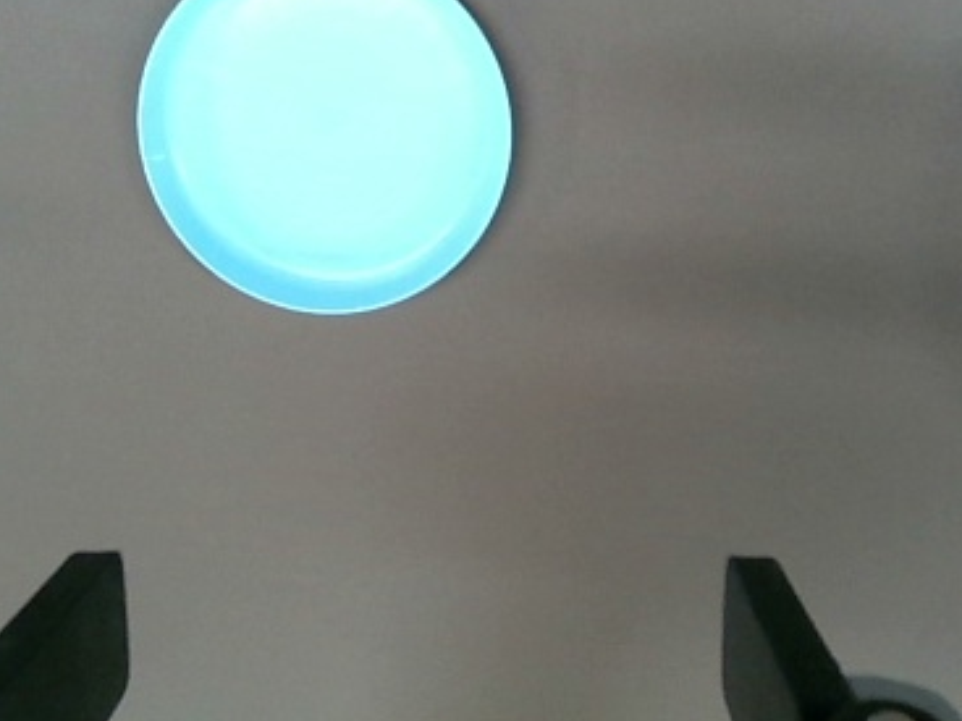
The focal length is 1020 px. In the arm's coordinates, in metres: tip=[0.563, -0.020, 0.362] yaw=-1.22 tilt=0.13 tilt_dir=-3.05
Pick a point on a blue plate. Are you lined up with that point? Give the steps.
Blue plate: pixel (326, 132)
Spot straight below the gripper: (490, 202)
Offset right in the image ≈ -0.082 m
Offset up in the image ≈ 0.035 m
Image right, in the arm's axes = (cos(yaw), sin(yaw)) = (cos(-1.22), sin(-1.22)) = (0.344, -0.939)
Image up, in the arm's axes = (-sin(yaw), cos(yaw)) = (0.939, 0.344)
Move = offset right × image right + offset up × image up = -0.082 × (0.344, -0.939) + 0.035 × (0.939, 0.344) = (0.005, 0.089) m
New position = tip + move = (0.563, -0.020) + (0.005, 0.089) = (0.568, 0.069) m
Length of the move = √(0.005² + 0.089²) = 0.089 m
Lined up (within 0.02 m)? 0.089 ≥ 0.02, so no
